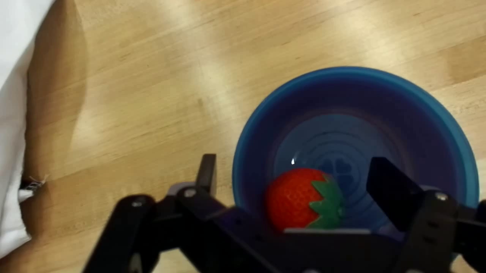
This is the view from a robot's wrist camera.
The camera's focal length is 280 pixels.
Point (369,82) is eight centimetres above the tabletop.
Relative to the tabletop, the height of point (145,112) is zero centimetres.
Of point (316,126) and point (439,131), point (316,126) is lower.
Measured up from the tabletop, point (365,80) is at eight centimetres.
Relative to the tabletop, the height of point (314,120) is six centimetres.
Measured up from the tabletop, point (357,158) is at five centimetres.
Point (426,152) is seven centimetres above the tabletop.
